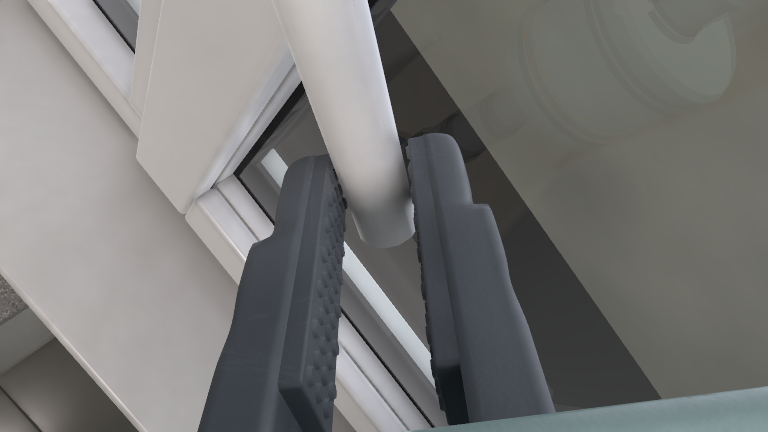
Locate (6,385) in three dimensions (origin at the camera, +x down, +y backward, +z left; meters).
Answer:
(0.449, -1.326, 0.999)

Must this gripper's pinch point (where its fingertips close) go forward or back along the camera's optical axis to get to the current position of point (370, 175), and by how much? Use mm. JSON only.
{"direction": "back", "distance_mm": 27}

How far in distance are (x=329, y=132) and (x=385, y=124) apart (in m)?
0.011

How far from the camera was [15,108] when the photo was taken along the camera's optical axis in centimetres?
41.1

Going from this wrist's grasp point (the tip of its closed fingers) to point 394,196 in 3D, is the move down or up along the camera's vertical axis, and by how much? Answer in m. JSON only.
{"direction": "down", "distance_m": 0.018}

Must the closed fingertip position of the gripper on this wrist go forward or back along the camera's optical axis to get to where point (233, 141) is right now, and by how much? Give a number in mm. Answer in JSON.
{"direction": "forward", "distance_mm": 141}

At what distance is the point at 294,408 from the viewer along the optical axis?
0.070m

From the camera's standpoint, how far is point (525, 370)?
6.1cm

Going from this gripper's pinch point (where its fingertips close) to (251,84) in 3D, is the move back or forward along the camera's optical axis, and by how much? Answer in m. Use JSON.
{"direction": "forward", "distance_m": 0.079}

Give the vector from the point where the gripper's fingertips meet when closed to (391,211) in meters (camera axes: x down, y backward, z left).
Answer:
(0.021, 0.020, -0.004)

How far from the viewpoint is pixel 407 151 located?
11.0 centimetres

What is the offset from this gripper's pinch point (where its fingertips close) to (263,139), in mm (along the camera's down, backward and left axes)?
(-26, -182, 73)

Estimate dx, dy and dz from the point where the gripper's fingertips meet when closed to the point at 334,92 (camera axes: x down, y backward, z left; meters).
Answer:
(-0.001, 0.040, 0.007)

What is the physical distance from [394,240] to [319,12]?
54 mm

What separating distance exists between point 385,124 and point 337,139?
0.010 meters

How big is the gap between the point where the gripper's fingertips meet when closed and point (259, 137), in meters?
0.202

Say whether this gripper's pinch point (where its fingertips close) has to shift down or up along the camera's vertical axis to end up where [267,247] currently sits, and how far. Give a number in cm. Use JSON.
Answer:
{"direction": "down", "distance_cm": 2.8}

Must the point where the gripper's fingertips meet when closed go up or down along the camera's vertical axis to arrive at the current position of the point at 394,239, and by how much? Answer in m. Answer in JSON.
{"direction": "down", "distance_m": 0.028}

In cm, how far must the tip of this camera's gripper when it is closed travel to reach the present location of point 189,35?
13.6

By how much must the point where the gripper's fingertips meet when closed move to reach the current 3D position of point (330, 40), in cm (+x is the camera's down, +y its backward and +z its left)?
(-0.8, 4.6, 0.7)
